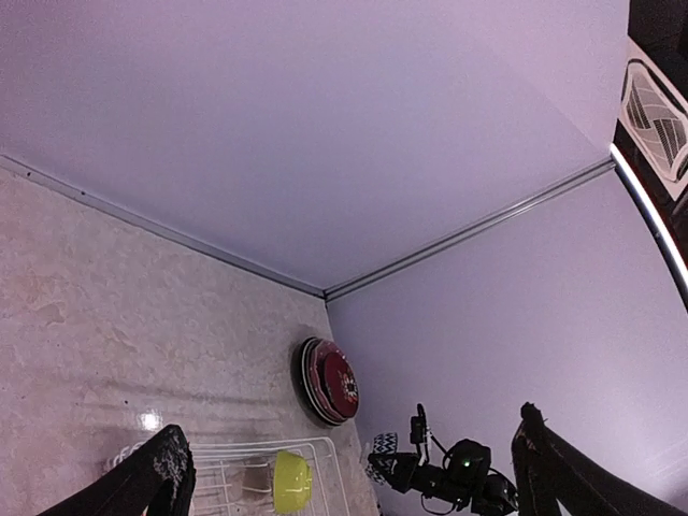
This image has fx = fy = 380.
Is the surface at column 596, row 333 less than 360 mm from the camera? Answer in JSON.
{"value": false}
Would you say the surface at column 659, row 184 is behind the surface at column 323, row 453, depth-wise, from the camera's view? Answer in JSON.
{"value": true}
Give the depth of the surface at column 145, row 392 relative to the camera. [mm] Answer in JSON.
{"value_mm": 473}
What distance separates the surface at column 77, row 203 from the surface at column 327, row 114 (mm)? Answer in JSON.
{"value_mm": 415}
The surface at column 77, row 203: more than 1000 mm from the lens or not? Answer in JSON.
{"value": false}
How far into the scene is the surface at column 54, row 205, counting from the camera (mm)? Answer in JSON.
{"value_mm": 442}
